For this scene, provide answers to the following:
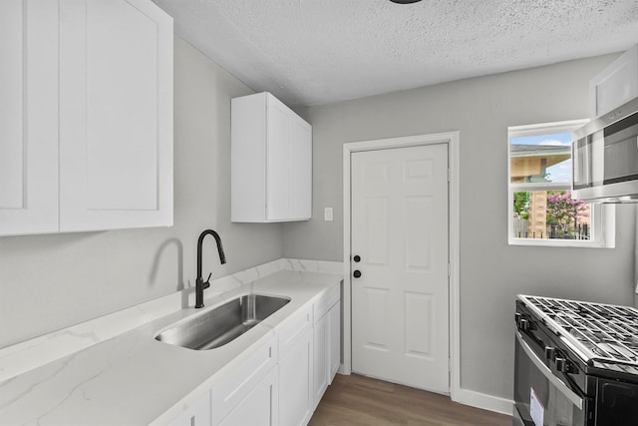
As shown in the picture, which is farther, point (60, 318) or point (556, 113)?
point (556, 113)

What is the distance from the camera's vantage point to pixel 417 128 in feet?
7.70

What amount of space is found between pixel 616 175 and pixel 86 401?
2.14 m

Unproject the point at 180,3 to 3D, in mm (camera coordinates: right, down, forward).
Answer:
(-672, -1018, 1402)

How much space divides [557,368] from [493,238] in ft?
3.37

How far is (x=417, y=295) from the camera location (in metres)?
2.39

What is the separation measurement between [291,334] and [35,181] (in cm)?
131

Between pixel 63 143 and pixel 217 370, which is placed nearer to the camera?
pixel 63 143

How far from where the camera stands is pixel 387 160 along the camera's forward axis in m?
2.47

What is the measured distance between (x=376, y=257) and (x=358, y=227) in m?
0.30

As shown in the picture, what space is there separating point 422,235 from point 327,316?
100cm

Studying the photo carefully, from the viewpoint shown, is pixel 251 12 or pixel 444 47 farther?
pixel 444 47

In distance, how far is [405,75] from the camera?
7.00ft

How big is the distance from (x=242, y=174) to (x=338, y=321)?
150 centimetres

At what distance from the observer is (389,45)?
1743 mm

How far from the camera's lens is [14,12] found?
0.76m

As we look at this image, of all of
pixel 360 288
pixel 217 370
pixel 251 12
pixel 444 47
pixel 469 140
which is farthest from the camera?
pixel 360 288

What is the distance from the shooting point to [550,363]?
4.37 feet

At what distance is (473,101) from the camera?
2168 millimetres

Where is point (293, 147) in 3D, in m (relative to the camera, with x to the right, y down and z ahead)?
(-0.21, -0.54, 2.35)

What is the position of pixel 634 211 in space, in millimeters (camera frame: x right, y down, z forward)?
(1918, -12, 1753)

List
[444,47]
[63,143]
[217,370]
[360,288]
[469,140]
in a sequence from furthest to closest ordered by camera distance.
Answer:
[360,288]
[469,140]
[444,47]
[217,370]
[63,143]

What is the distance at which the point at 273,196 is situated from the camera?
81.1 inches
